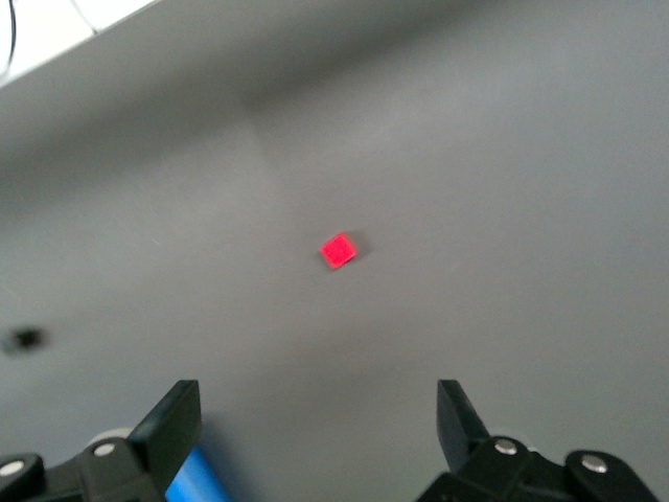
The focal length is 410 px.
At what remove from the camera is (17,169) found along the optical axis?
2.055 feet

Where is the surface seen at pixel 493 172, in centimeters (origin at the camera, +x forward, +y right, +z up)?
(56.7, 22.1, 11.3)

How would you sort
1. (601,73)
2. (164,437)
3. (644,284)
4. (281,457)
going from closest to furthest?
(164,437) < (601,73) < (644,284) < (281,457)

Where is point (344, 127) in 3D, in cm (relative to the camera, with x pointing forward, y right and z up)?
(57.6, 1.0, 17.9)

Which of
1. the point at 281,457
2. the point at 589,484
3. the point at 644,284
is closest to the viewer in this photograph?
the point at 589,484

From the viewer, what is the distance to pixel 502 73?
54.7 cm

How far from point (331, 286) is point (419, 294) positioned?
13.2 cm

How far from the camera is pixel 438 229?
0.586 meters

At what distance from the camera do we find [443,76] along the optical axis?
21.82 inches

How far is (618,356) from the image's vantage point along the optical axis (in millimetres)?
587

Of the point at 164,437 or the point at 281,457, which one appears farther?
the point at 281,457

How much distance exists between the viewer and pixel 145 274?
0.634m

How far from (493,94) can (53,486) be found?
1.974ft

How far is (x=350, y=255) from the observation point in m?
0.597

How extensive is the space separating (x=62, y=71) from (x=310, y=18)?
37.8cm

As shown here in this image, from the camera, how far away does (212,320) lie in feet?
2.083

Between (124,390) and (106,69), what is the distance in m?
0.505

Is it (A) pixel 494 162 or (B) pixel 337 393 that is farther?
(B) pixel 337 393

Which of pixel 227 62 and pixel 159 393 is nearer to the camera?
pixel 227 62

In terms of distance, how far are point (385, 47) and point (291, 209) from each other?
0.261 metres

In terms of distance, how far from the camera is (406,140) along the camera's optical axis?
0.571 metres

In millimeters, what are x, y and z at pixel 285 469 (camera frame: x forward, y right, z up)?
(660, -84, -355)

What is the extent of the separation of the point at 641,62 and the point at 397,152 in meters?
0.337
